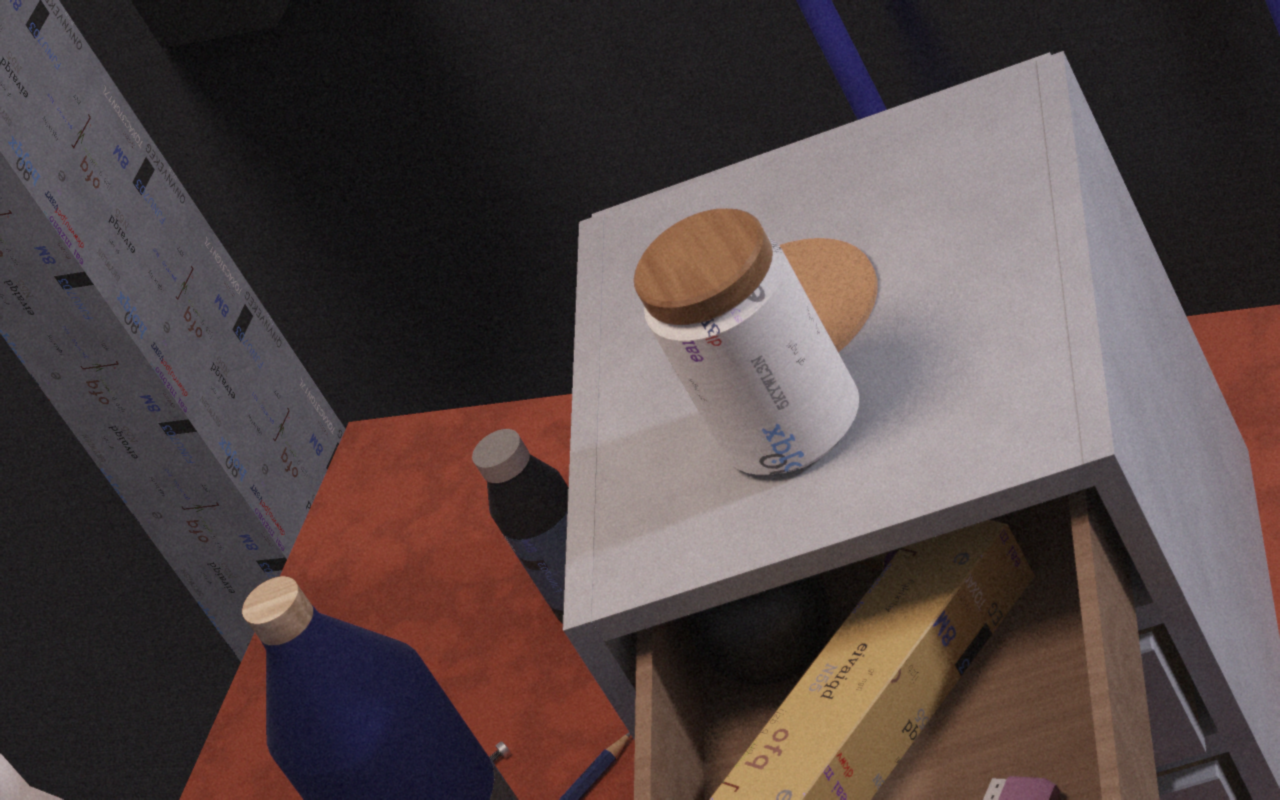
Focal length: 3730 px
Q: Which one is more distant from the lens: the jar at pixel (x=745, y=342) or the bottle at pixel (x=528, y=510)? Tell me briefly.
A: The bottle, it's more distant.
Q: What's the depth of pixel (x=1191, y=745) in this frame, in m? Tell me briefly.
A: Roughly 1.74 meters.
Q: Tell me which of pixel (x=219, y=454) and pixel (x=293, y=796) is more distant from the lens. Tell me briefly.
A: Pixel (x=219, y=454) is further away.
Q: Can you see whether pixel (x=1189, y=305) or pixel (x=916, y=138) is farther from the camera? Tell me briefly.
A: Pixel (x=1189, y=305), by depth.
Q: Estimate the distance between the camera and pixel (x=1136, y=185). (in m) Tell me briefly.
A: Estimated at 3.33 meters.
Q: How far apart, point to point, are the jar at pixel (x=745, y=342) and the bottle at pixel (x=528, y=510), in m? Tell me briefly.
A: Just about 0.47 meters.
Q: distance between pixel (x=1189, y=305) and pixel (x=916, y=138), in m? Tell me briefly.
A: Roughly 1.35 meters.
Q: Pixel (x=105, y=694) is how far from the camera, in m? Tell me briefly.
A: The depth is 3.44 meters.
